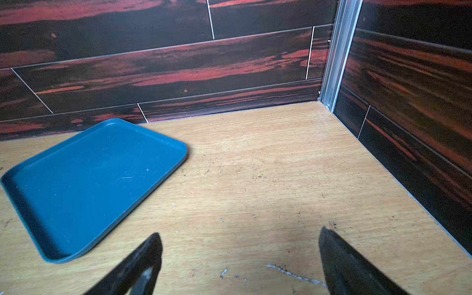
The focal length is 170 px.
Tell me the distance from the camera to the blue tray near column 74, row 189. Report lengths in millimetres.
Answer: 282 mm
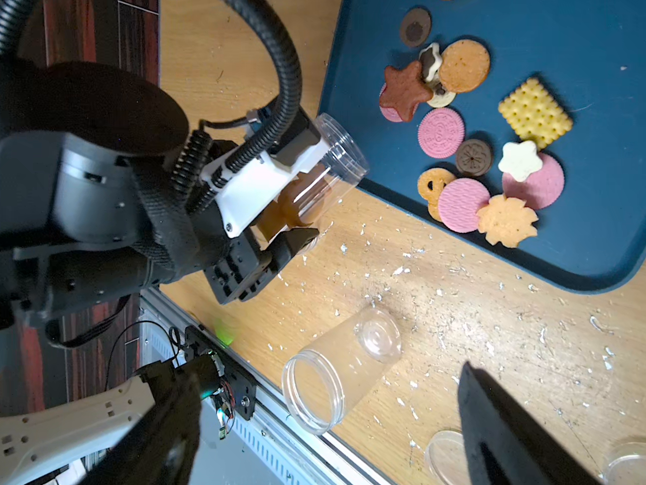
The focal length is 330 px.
Tell me the distance from the camera to the yellow cookie near column 530, row 109. Report lengths in millimetres.
Answer: 258 mm
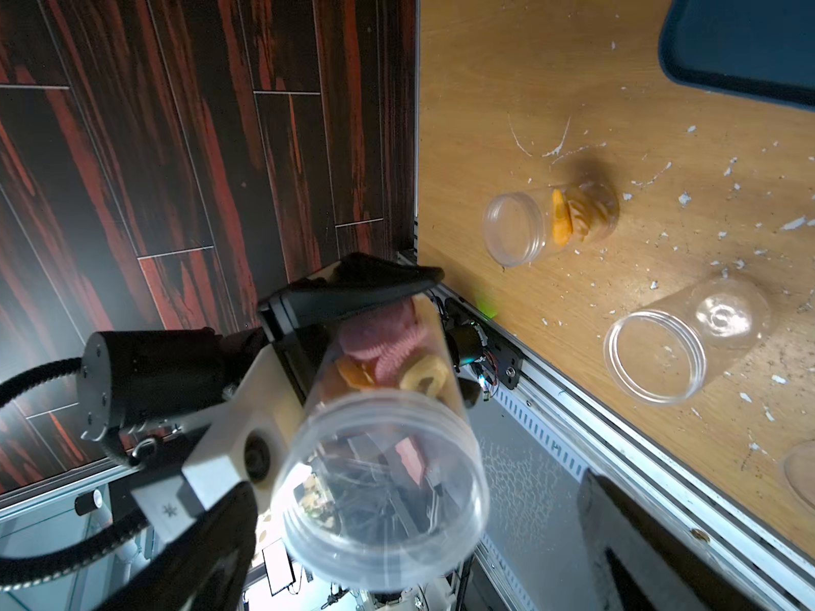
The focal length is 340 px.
Tell me the distance from the camera to the lid near column 383, row 495. Report lengths in millimetres.
Answer: 102 mm
